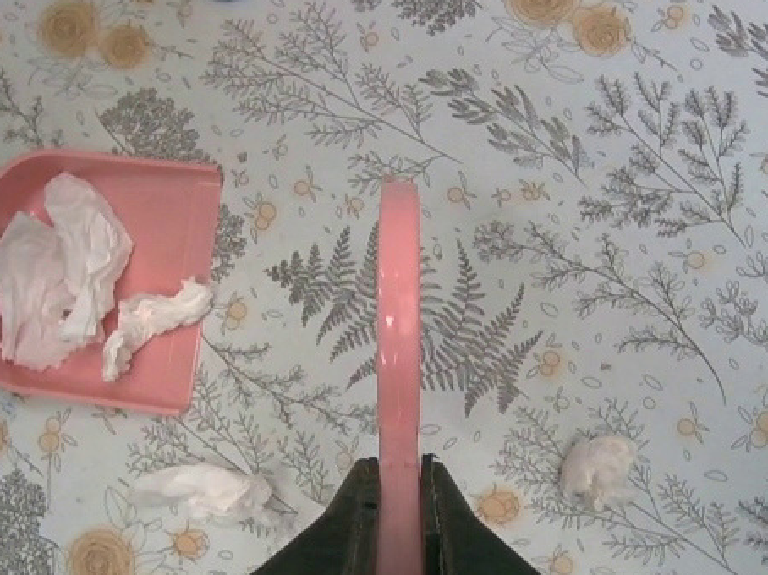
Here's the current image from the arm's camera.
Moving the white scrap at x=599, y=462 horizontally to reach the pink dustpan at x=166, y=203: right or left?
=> left
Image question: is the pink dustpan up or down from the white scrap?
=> up
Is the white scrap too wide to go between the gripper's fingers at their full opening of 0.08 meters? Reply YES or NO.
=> NO
